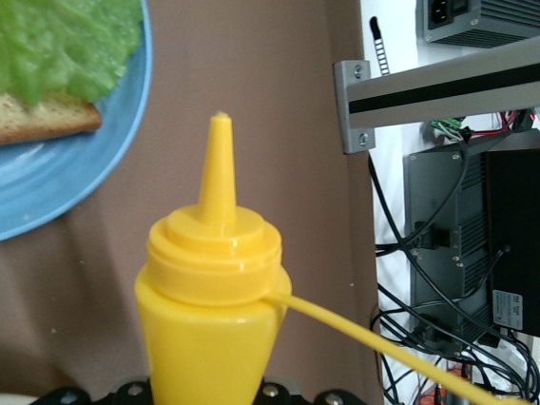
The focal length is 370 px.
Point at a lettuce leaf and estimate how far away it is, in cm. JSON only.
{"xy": [25, 49], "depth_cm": 14.6}
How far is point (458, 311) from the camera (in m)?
0.404
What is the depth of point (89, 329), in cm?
21.5
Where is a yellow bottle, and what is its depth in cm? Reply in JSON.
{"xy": [211, 327], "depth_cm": 8.8}
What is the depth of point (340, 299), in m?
0.358
